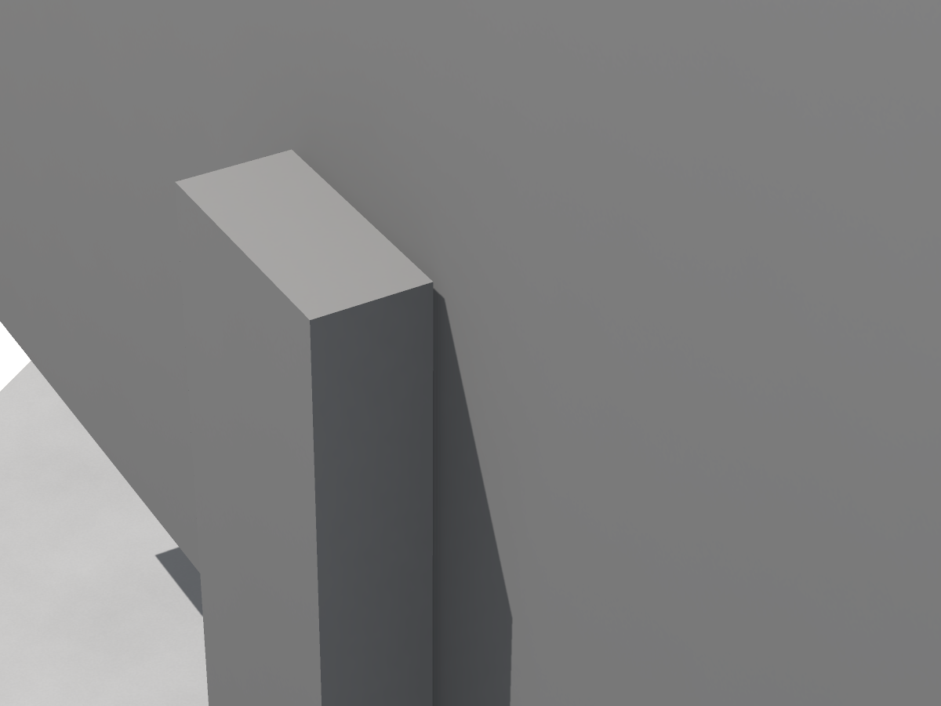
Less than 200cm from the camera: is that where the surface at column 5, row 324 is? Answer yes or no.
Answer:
yes
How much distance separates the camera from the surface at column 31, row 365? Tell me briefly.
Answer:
The depth is 92.5cm.
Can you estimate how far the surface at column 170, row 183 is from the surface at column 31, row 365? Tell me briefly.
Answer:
roughly 37.5cm
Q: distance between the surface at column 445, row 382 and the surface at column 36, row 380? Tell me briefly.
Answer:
Approximately 47.5cm.
